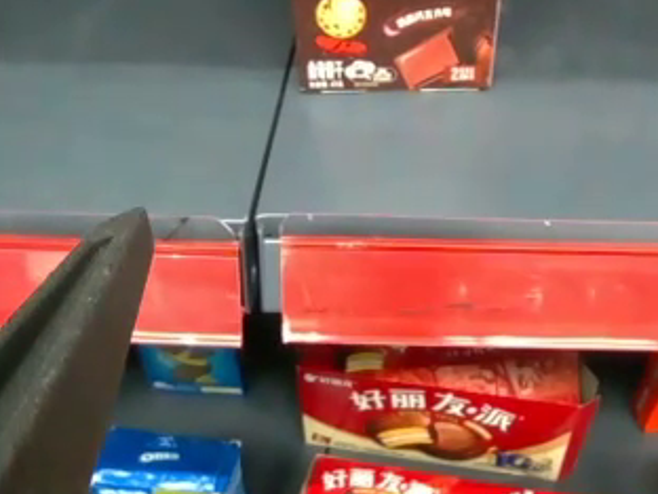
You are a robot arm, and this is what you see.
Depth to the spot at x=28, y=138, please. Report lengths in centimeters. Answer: 31.9 centimeters
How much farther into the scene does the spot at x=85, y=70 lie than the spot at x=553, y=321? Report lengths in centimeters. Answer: 9.3 centimeters
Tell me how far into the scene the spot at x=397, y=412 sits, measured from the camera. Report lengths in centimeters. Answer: 59.8 centimeters
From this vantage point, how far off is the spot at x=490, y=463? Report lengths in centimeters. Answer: 61.3 centimeters
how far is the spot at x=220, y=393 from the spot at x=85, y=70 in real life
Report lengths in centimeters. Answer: 40.0 centimeters
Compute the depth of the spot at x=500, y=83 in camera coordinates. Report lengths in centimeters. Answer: 34.6 centimeters
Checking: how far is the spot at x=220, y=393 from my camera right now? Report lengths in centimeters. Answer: 68.9 centimeters
